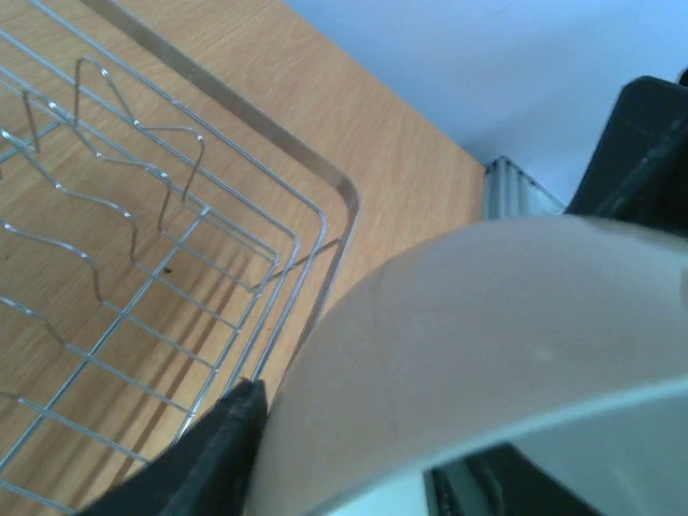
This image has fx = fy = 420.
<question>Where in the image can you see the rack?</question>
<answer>(160, 215)</answer>
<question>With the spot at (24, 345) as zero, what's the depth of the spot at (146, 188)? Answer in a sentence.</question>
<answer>The additional distance from the camera to the spot at (146, 188), beyond the spot at (24, 345), is 89 mm.</answer>
